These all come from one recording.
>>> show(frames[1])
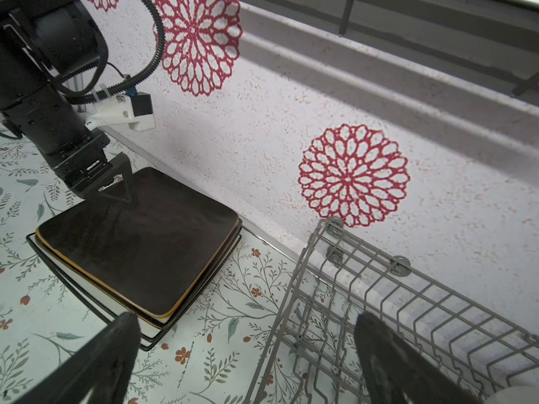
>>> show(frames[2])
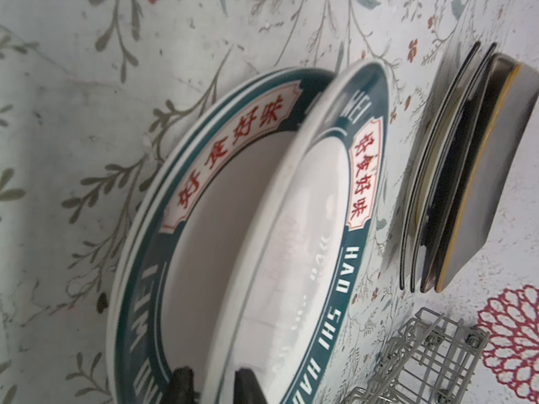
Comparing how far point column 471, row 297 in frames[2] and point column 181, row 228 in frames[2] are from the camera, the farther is point column 471, row 297 in frames[2].
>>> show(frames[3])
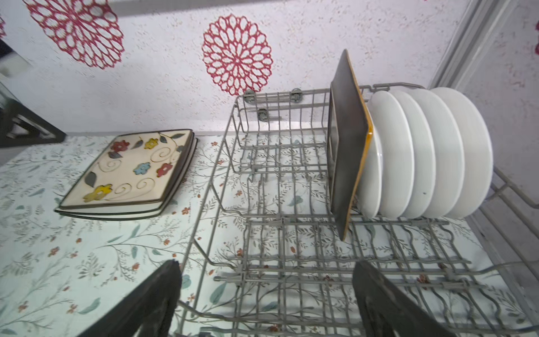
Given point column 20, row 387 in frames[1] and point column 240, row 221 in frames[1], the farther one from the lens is point column 240, row 221 in frames[1].
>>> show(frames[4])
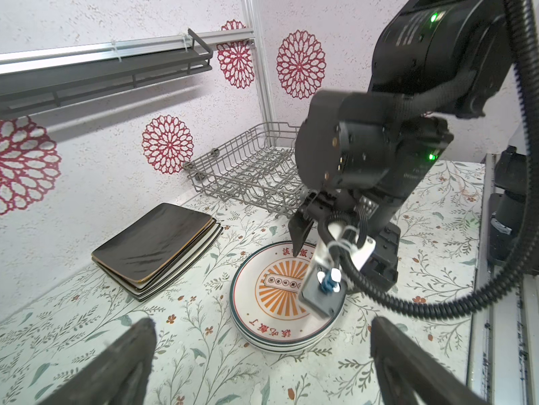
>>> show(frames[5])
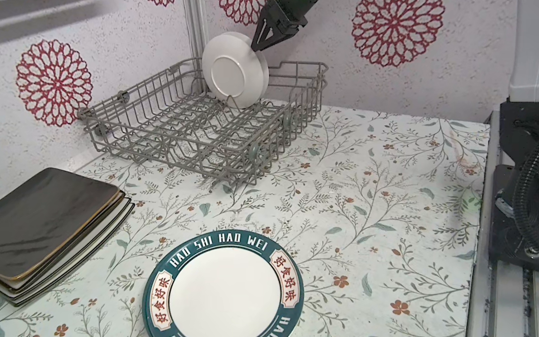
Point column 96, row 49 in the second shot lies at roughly 9 cm from the camera.
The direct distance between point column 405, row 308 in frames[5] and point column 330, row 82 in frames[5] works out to 60 cm.
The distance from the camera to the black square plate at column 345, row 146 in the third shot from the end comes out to 20 cm.
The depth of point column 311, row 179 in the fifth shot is 57 cm.
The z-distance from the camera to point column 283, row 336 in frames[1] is 33 cm.
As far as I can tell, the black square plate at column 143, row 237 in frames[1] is 30 cm from the camera.
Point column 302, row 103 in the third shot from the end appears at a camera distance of 50 cm.
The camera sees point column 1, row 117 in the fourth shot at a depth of 38 cm.
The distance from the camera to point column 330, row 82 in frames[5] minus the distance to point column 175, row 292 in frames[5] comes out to 50 cm.
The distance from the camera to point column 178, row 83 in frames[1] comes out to 46 cm.
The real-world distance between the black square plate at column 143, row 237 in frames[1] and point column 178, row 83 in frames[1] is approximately 32 cm.
